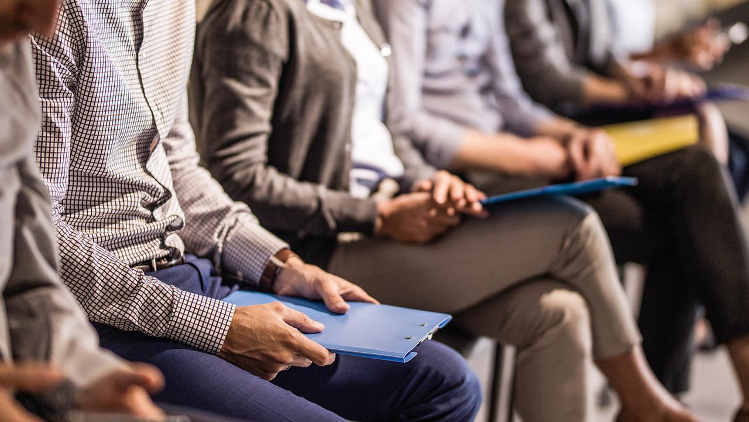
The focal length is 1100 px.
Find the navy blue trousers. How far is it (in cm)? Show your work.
Location: (295, 385)
Endpoints: (100, 340), (478, 406)
Size in the image = sqrt((478 - 100)^2 + (406 - 340)^2) = 384 px
Actual size ≈ 52.5 cm
Depth = focal length * actual size / size in the image = 1100 * 52.5 / 384 = 150.4 cm
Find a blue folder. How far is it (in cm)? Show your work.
Location: (361, 326)
Endpoints: (224, 299), (430, 338)
Size in the image = sqrt((430 - 224)^2 + (338 - 299)^2) = 210 px
Actual size ≈ 27.5 cm
Depth = focal length * actual size / size in the image = 1100 * 27.5 / 210 = 144.0 cm
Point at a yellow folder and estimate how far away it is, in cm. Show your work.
Location: (652, 138)
Endpoints: (614, 144), (698, 128)
Size in the image = sqrt((698 - 614)^2 + (144 - 128)^2) = 86 px
Actual size ≈ 18.4 cm
Depth = focal length * actual size / size in the image = 1100 * 18.4 / 86 = 235.3 cm
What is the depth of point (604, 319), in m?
1.777
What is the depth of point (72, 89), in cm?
137.7
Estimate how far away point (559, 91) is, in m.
2.789
